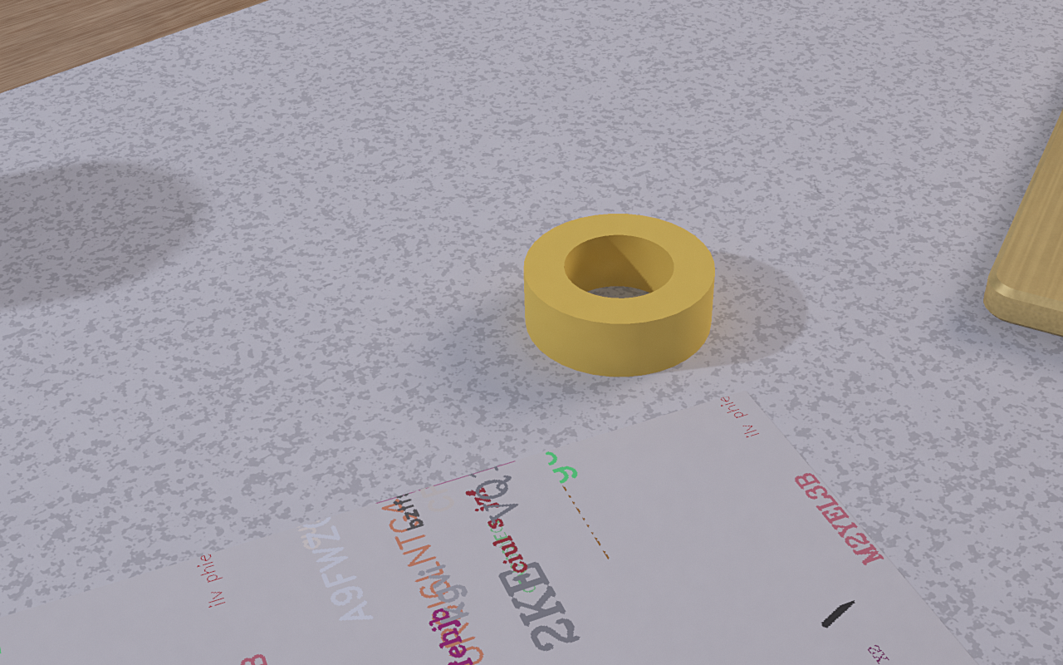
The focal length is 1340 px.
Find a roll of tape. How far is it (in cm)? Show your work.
Location: (619, 323)
Endpoints: (524, 295), (712, 295)
Size in pixels = 712 − 524 = 188 px
Physical size ≈ 5.3 cm
Depth = focal length × physical size ÷ size in pixels = 1340 × 5.3 ÷ 188 = 37.8 cm
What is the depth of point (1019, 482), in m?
0.34
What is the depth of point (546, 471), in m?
0.35
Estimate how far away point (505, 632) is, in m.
0.31
